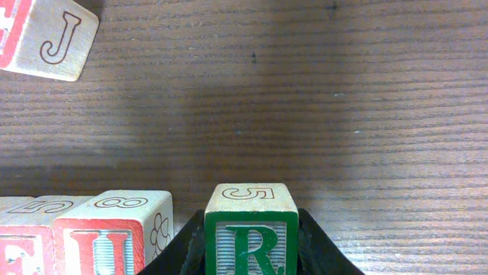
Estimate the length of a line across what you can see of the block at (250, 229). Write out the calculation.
Actual size ~ 2.8 cm
Endpoints: (204, 229), (297, 229)
Apparent size = 297 - 204 = 93 px
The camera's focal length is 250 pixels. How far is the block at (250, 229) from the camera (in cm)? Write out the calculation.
Distance = focal length * actual size / apparent size = 250 * 2.8 / 93 = 7.5 cm
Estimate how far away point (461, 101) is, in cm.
10.2
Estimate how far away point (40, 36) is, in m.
0.080
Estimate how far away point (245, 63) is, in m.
0.103
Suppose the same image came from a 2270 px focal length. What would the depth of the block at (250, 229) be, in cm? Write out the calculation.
Distance = focal length * actual size / apparent size = 2270 * 2.8 / 93 = 68.3 cm
